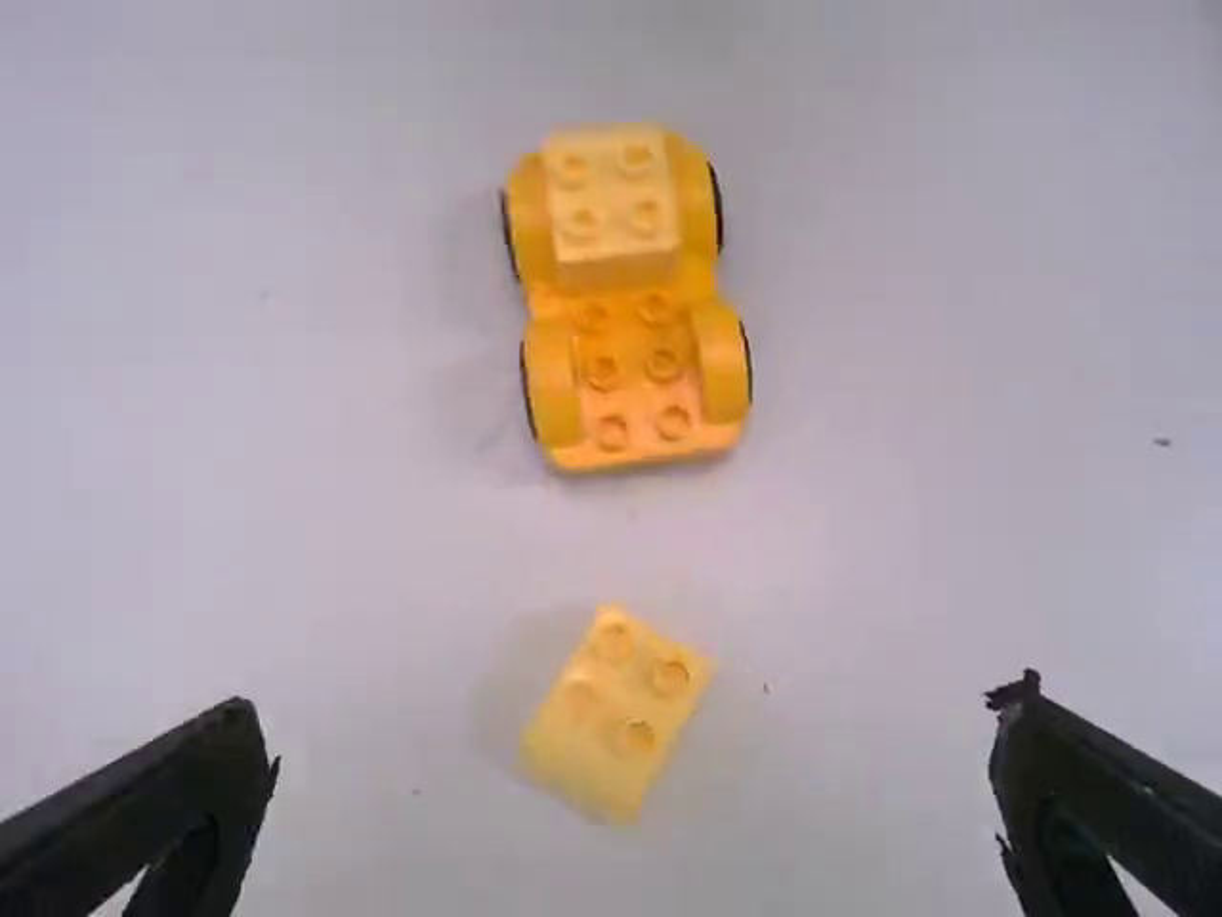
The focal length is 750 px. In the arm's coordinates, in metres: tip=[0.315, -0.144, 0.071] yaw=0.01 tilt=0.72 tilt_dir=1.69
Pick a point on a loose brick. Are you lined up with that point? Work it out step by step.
Loose brick: at (615, 715)
Spot straight below the gripper: (665, 702)
Offset right in the picture ≈ -0.012 m
Offset up in the picture ≈ -0.003 m
Picture right, in the arm's axes = (cos(yaw), sin(yaw)) = (cos(0.01), sin(0.01)) = (1.000, 0.010)
Picture up, in the arm's axes = (-sin(yaw), cos(yaw)) = (-0.010, 1.000)
Move = offset right * picture right + offset up * picture up = -0.012 * (1.000, 0.010) + (-0.003) * (-0.010, 1.000) = (-0.012, -0.003) m
Target = tip + move = (0.315, -0.144) + (-0.012, -0.003) = (0.303, -0.147) m
Length of the move = sqrt((-0.012)^2 + (-0.003)^2) = 0.012 m
Lined up (within 0.02 m)? 0.012 < 0.02, so yes
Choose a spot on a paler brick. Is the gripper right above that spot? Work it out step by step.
Paler brick: at (611, 201)
Spot straight below the gripper: (665, 702)
Offset right in the picture ≈ -0.011 m
Offset up in the picture ≈ 0.123 m
Picture right, in the arm's axes = (cos(yaw), sin(yaw)) = (cos(0.01), sin(0.01)) = (1.000, 0.010)
Picture up, in the arm's axes = (-sin(yaw), cos(yaw)) = (-0.010, 1.000)
Move = offset right * picture right + offset up * picture up = -0.011 * (1.000, 0.010) + 0.123 * (-0.010, 1.000) = (-0.012, 0.123) m
Target = tip + move = (0.315, -0.144) + (-0.012, 0.123) = (0.303, -0.021) m
Length of the move = sqrt((-0.012)^2 + 0.123^2) = 0.124 m
Lined up (within 0.02 m)? 0.124 >= 0.02, so no
